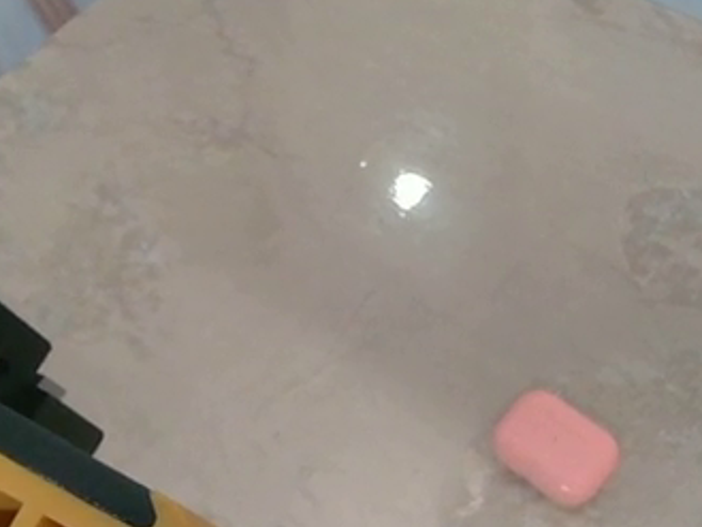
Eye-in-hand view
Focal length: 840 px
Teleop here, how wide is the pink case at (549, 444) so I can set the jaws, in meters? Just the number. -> 0.058
